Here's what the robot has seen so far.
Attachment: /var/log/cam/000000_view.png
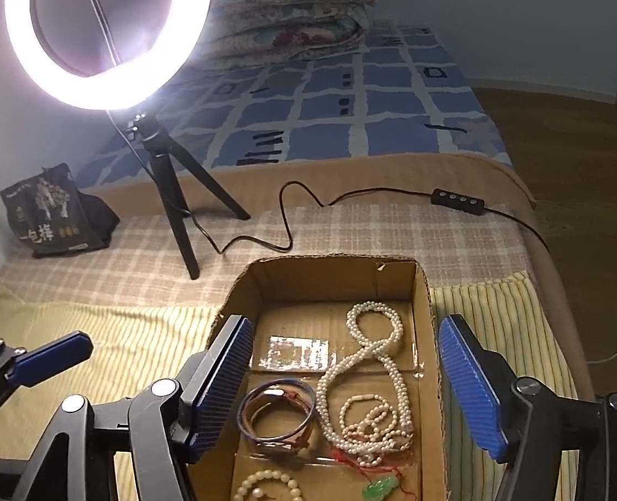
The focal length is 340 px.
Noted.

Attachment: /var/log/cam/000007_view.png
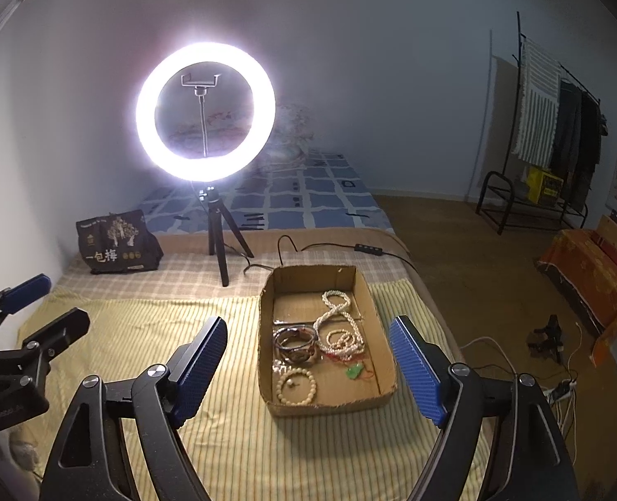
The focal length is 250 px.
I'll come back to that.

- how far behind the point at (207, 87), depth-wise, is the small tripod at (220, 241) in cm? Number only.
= 16.6
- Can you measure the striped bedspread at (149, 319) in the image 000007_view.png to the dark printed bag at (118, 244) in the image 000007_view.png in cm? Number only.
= 23.1
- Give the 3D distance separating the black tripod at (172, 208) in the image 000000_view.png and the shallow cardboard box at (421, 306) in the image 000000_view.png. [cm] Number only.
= 29.1
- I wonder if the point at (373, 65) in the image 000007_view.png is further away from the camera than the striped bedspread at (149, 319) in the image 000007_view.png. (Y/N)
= Y
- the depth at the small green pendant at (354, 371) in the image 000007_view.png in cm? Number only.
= 33.9
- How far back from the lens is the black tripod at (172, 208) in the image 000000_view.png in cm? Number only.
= 37.2
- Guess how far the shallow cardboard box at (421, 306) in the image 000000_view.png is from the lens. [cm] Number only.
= 27.0
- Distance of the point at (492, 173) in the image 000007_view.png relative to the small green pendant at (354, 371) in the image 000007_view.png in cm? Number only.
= 179.1
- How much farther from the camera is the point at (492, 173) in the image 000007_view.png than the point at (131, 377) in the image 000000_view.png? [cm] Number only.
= 108.0
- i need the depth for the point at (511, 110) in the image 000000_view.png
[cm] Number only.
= 115.6
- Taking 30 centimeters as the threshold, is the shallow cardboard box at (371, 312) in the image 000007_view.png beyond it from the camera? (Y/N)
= Y
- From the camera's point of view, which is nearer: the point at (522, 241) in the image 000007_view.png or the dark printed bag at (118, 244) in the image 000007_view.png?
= dark printed bag at (118, 244) in the image 000007_view.png
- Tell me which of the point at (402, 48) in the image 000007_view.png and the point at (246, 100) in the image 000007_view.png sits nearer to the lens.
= point at (246, 100) in the image 000007_view.png
